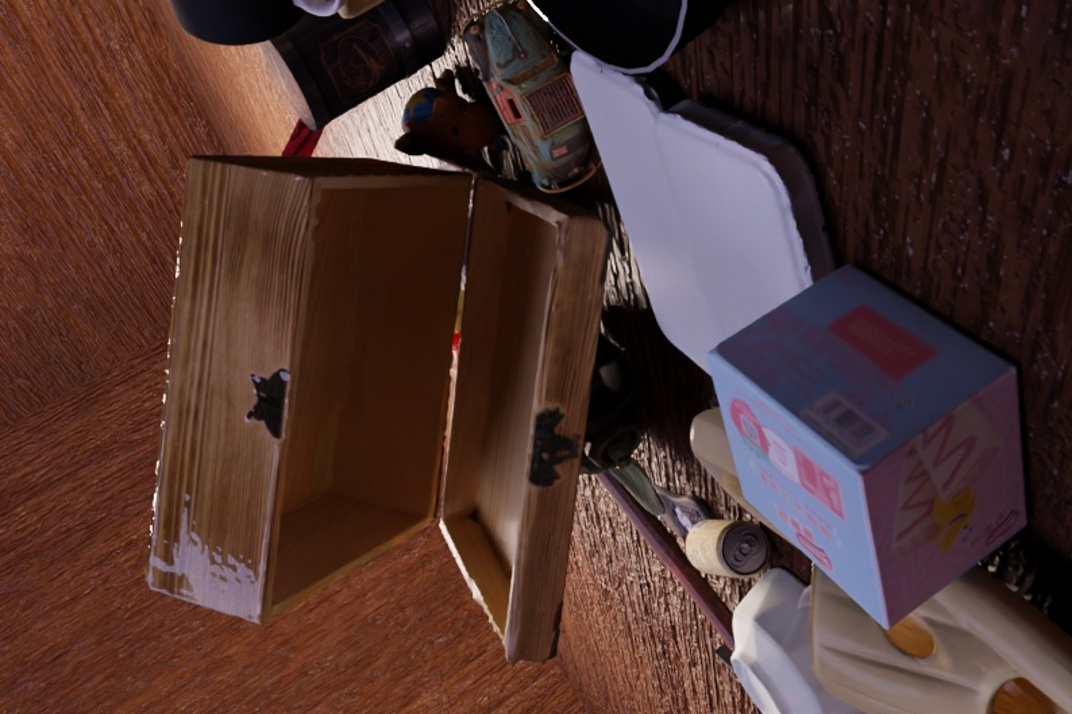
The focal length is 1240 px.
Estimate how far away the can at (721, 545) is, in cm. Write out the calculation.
Opposite edges: (683, 545), (771, 552)
True size ~ 6.1 cm
Size in the image = sqrt((771 - 683)**2 + (552 - 545)**2) = 88 px
Distance from the camera = focal length * true size / size in the image = 1240 * 6.1 / 88 = 86.0 cm
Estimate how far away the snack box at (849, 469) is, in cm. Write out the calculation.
Opposite edges: (786, 300), (978, 564)
True size ~ 13.1 cm
Size in the image = sqrt((978 - 786)**2 + (564 - 300)**2) = 326 px
Distance from the camera = focal length * true size / size in the image = 1240 * 13.1 / 326 = 49.8 cm
